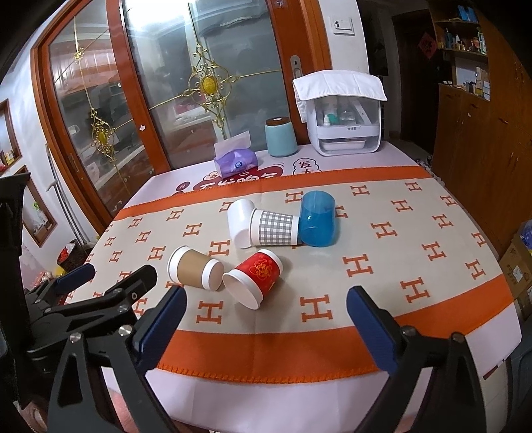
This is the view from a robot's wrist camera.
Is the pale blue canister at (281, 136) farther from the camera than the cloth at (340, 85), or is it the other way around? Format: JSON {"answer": "pale blue canister"}
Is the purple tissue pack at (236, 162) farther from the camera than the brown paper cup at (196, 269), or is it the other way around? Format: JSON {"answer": "purple tissue pack"}
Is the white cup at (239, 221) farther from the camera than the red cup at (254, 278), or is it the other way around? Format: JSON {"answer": "white cup"}
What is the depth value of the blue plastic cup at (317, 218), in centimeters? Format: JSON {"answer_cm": 35.0}
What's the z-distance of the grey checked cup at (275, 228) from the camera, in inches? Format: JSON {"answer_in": 14.0}
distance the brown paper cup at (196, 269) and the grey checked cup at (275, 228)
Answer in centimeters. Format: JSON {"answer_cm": 15.2}
